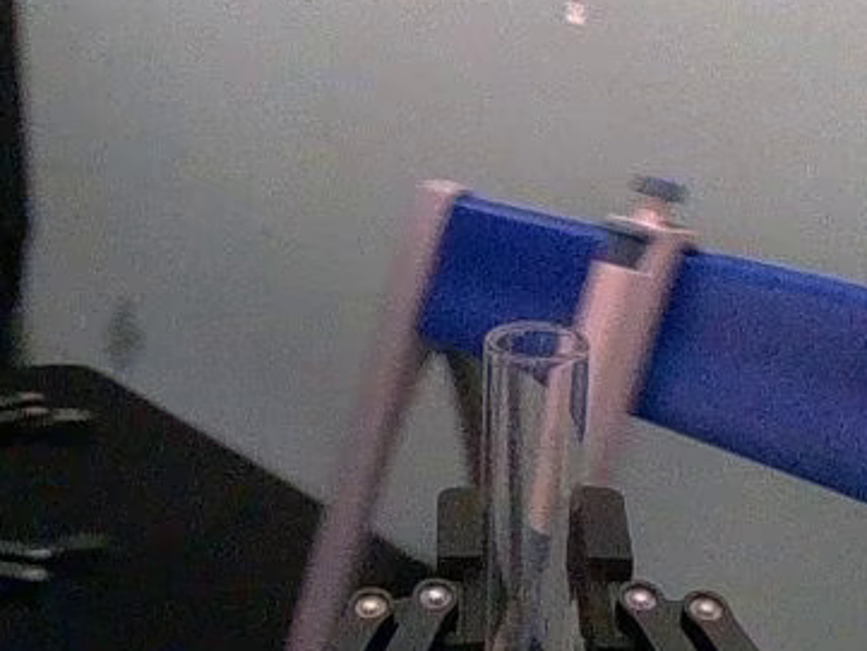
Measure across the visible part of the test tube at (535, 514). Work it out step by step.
True size ≈ 1.2 cm
Endpoints: (488, 514), (570, 514)
Apparent size = 570 − 488 = 82 px
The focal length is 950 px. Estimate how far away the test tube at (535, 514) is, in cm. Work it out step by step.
Depth = focal length × true size ÷ apparent size = 950 × 1.2 ÷ 82 = 13.9 cm
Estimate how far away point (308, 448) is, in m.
0.707
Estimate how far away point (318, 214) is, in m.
0.681
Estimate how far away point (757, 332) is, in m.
0.338
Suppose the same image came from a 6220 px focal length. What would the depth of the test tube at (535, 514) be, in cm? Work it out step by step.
Depth = focal length × true size ÷ apparent size = 6220 × 1.2 ÷ 82 = 91.0 cm
